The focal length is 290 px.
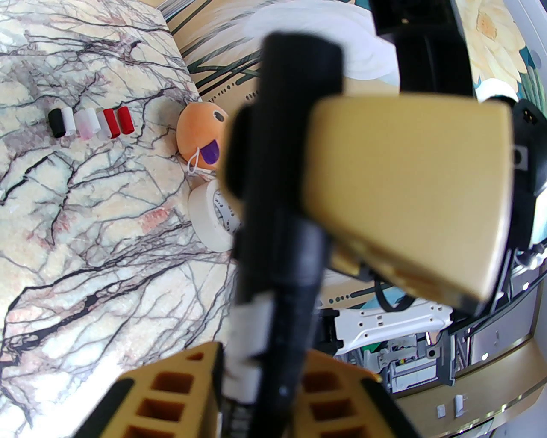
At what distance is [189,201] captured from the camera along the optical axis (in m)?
0.433

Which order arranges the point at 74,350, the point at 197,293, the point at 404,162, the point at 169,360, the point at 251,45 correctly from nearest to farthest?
the point at 404,162 → the point at 169,360 → the point at 74,350 → the point at 197,293 → the point at 251,45

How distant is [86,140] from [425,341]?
0.947 metres

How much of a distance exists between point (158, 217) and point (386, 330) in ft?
1.146

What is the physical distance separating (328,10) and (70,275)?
27.39 inches

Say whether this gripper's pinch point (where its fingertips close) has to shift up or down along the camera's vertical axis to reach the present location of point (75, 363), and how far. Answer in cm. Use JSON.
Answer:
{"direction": "down", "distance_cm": 9.0}

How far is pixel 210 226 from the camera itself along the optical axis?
415mm

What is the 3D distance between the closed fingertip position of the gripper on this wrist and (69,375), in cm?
19.7

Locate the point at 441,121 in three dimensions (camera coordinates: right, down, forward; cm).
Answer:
(2.6, -1.2, 3.0)

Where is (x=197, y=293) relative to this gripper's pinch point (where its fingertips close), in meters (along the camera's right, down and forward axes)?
(-0.066, 0.068, 0.285)

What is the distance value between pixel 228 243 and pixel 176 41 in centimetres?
56.0

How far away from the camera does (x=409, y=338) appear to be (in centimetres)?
102.8

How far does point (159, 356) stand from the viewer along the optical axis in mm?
275

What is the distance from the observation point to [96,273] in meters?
0.248

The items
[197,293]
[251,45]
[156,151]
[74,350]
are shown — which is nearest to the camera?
[74,350]

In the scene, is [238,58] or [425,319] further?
[238,58]

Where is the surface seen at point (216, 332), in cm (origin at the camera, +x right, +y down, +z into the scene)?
(-4.6, 17.5, 37.9)

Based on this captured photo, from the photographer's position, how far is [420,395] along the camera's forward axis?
2.253m

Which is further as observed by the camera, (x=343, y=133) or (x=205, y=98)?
(x=205, y=98)

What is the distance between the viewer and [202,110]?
0.417 meters

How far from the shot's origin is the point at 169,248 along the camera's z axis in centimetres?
36.1

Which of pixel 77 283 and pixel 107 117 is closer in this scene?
pixel 77 283

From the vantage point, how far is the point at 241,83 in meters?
0.629

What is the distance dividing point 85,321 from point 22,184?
141mm

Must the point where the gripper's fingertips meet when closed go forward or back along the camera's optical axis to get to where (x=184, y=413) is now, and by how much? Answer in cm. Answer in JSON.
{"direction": "back", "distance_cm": 4.1}

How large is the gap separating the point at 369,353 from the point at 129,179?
1261 mm

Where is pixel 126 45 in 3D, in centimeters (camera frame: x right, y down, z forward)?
(-21.8, -29.1, 40.5)
